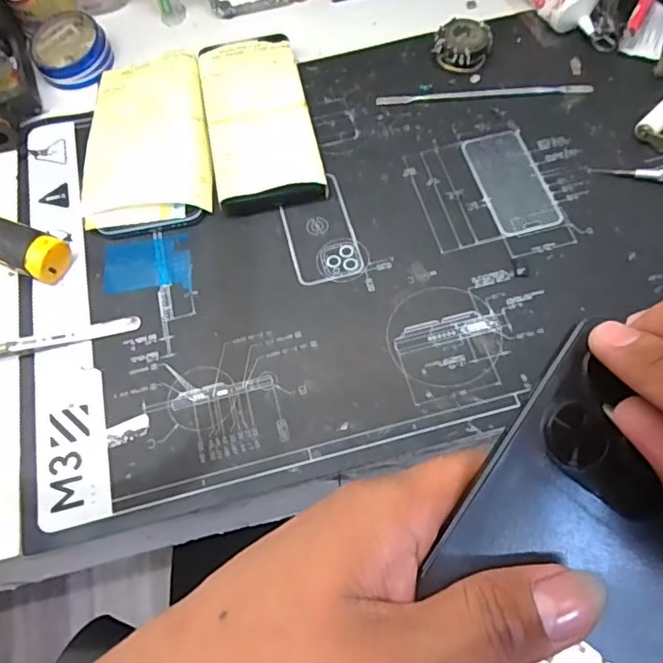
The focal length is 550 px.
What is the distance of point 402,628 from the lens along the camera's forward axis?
130mm

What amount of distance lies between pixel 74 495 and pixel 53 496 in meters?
0.012

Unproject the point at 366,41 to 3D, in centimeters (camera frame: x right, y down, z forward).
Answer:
(3.0, -24.7, 47.2)

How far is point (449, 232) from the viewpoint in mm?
391

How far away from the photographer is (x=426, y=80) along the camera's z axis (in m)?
0.447

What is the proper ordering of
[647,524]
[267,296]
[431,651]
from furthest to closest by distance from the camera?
[267,296]
[647,524]
[431,651]

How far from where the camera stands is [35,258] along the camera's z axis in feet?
1.210

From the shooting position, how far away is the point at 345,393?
1.138 ft

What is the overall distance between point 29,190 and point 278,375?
25.1cm

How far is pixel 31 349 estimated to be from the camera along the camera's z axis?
1.201ft

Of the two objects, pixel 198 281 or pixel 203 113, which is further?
pixel 203 113

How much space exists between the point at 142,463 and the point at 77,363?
83 millimetres

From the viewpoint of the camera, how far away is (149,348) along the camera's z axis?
366mm

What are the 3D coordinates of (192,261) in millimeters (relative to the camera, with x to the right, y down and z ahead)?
(-99, -50, 394)

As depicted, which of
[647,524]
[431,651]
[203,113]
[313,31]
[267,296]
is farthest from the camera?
[313,31]

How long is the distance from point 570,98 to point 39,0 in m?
0.438

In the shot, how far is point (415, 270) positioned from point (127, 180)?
0.719 feet

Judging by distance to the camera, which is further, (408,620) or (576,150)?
(576,150)

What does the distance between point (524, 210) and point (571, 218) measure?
1.28 inches

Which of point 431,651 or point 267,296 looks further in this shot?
point 267,296

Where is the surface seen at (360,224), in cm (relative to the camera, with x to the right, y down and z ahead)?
(2.1, -7.7, 39.8)

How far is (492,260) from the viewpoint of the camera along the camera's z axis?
379 mm

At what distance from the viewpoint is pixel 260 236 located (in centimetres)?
39.9
